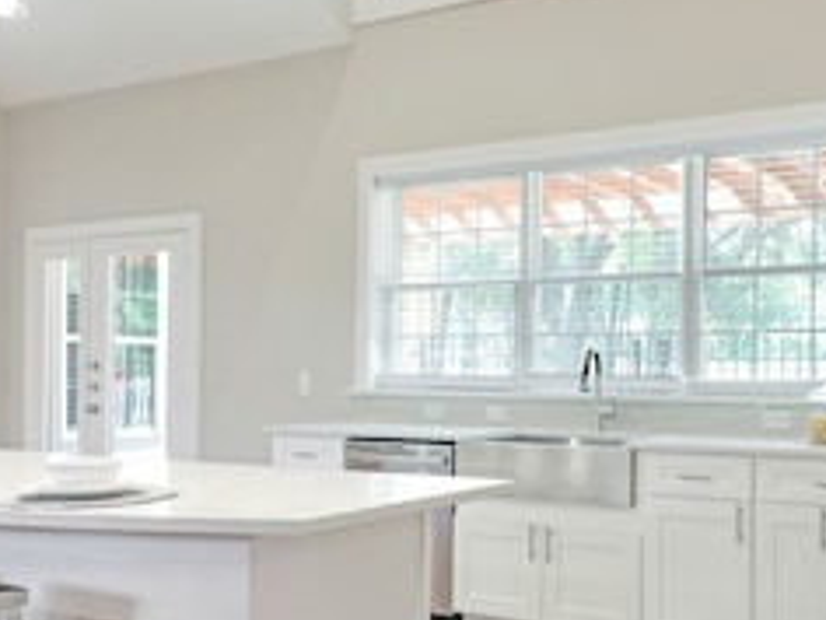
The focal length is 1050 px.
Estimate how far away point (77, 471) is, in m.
2.245
